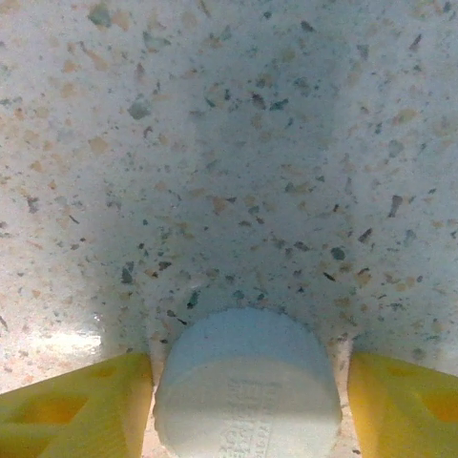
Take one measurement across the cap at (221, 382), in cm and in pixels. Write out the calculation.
Real span: about 3.7 cm
Endpoints: (159, 382), (334, 382)
Span in pixels = 334 - 159 = 175 px
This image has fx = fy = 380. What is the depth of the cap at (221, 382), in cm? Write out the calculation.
Depth = focal length * real span / span in pixels = 380 * 3.7 / 175 = 8.0 cm
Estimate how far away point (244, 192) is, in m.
0.078
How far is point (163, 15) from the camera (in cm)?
6.7
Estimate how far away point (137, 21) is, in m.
0.068
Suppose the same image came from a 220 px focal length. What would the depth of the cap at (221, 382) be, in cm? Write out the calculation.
Depth = focal length * real span / span in pixels = 220 * 3.7 / 175 = 4.7 cm
